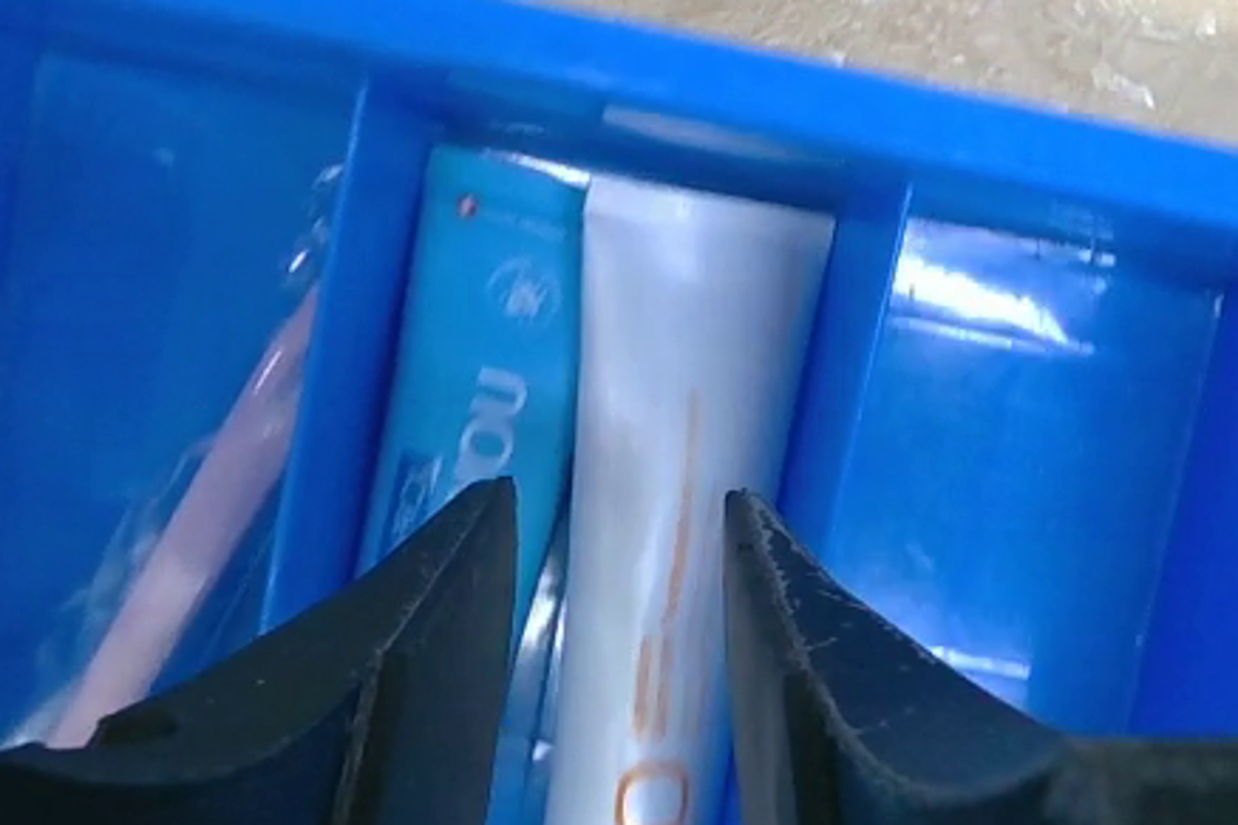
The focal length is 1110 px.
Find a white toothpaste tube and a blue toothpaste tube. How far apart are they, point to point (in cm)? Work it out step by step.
White toothpaste tube: at (701, 282), depth ≈ 20.4 cm
Blue toothpaste tube: at (485, 358), depth ≈ 20.5 cm
Offset in the image plane ≈ 4.2 cm
Depth offset = 20.5 - 20.4 = 0.1 cm
Total distance = √(offset in the image plane² + depth offset²) = √(4.2² + 0.1²) = 4.2 cm
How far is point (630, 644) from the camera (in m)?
0.199
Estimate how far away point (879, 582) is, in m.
0.227
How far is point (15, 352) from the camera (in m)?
0.220
